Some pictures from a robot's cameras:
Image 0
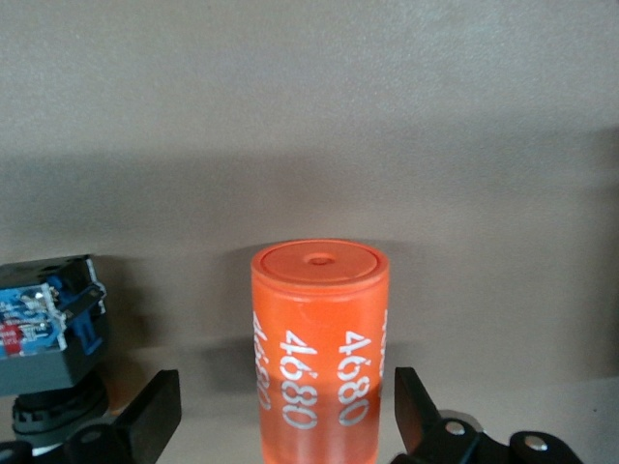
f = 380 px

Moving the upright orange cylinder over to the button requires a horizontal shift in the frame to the left.
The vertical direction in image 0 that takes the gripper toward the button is up.
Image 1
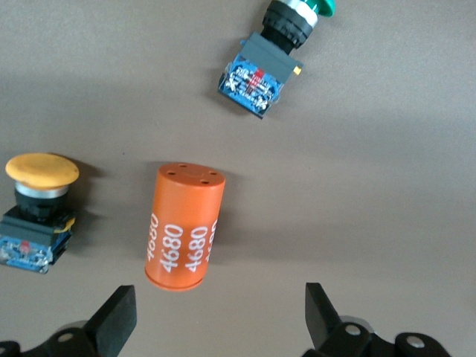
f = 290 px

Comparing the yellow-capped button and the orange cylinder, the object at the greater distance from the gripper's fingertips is the yellow-capped button.
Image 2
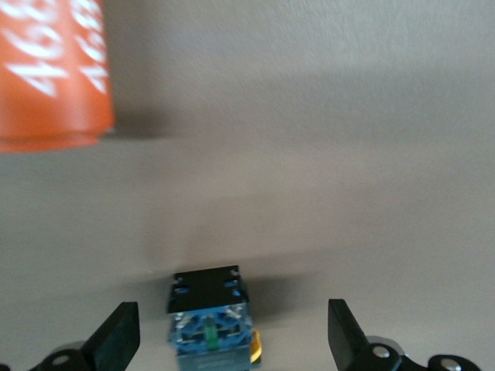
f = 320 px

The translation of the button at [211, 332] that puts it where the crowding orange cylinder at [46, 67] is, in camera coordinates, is 0.04 m to the left, 0.10 m up and 0.05 m back.
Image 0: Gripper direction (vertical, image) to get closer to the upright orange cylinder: up.
